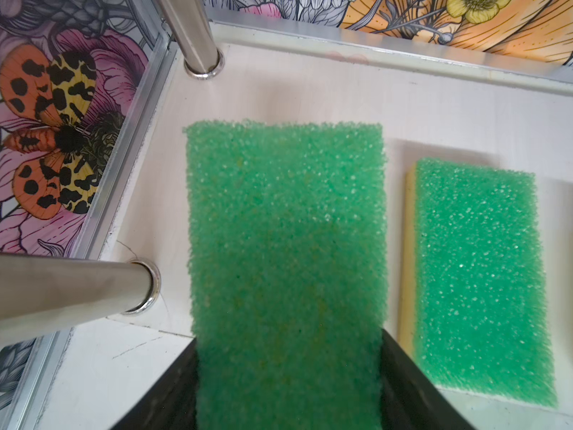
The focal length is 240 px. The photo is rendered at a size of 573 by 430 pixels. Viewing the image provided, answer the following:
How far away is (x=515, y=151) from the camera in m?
0.164

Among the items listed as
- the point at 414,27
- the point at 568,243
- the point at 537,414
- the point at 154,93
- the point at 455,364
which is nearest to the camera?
the point at 455,364

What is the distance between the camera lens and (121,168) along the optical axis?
295 millimetres

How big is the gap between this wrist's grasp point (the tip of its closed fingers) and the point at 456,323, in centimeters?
9.0

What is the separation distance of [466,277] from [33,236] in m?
0.344

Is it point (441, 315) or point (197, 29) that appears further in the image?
point (197, 29)

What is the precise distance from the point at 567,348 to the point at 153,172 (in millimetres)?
273

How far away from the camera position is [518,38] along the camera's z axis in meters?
0.262

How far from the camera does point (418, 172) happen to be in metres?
0.143

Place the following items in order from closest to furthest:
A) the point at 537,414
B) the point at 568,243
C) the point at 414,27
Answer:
the point at 568,243
the point at 537,414
the point at 414,27

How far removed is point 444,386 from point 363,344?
0.262ft

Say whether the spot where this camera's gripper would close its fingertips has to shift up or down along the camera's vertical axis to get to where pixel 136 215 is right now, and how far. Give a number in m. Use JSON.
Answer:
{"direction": "up", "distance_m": 0.048}

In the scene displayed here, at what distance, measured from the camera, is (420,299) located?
4.98 inches

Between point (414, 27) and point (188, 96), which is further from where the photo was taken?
point (414, 27)

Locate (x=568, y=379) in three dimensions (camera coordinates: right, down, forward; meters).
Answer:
(0.158, 0.086, 0.134)

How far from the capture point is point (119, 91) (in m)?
0.289

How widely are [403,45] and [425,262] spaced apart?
0.923 feet

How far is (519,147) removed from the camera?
165 millimetres

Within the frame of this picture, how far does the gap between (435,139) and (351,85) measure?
0.071 metres

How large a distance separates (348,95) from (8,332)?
20.6cm

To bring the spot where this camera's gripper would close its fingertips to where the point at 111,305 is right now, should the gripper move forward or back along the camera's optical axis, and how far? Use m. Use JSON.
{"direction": "forward", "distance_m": 0.027}

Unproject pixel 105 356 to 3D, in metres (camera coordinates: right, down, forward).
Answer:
(-0.147, 0.108, 0.205)

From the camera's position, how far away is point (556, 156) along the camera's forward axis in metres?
0.163

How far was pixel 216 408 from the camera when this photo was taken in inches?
2.89

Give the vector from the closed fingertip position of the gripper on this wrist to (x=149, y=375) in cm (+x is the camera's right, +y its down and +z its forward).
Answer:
(-11.1, 7.2, 10.5)

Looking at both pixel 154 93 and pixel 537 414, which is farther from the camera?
pixel 154 93

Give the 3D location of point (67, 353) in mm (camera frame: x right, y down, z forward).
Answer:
(-179, 106, 206)
